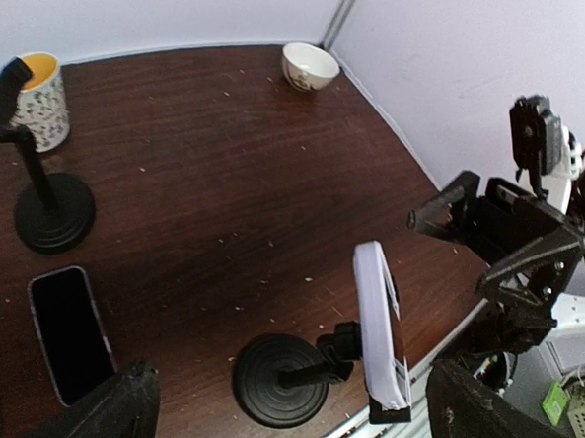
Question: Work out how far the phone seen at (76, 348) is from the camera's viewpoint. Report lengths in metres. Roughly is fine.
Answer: 0.28

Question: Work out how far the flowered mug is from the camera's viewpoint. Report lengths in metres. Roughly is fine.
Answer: 0.33

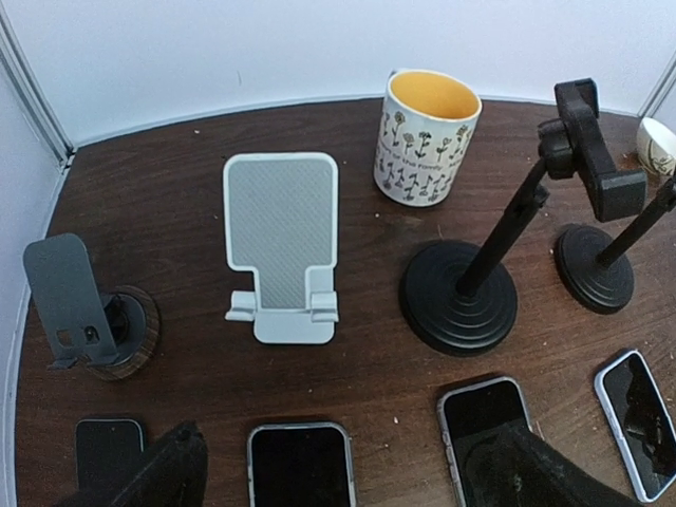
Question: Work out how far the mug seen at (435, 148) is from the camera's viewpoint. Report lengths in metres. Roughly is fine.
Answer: 0.29

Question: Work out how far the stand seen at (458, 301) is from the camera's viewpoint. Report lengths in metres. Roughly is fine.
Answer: 0.30

